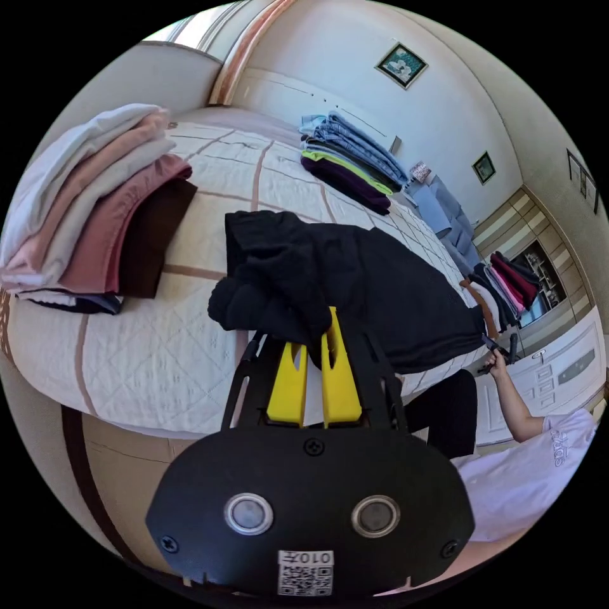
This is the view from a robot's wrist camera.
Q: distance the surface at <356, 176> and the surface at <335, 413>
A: 67.2 centimeters
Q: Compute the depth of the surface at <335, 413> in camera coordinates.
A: 6.3 centimeters
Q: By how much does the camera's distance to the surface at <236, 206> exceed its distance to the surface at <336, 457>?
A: 22.2 centimeters
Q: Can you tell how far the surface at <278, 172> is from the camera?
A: 39.4 centimeters
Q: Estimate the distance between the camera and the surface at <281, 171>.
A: 40.6 centimeters
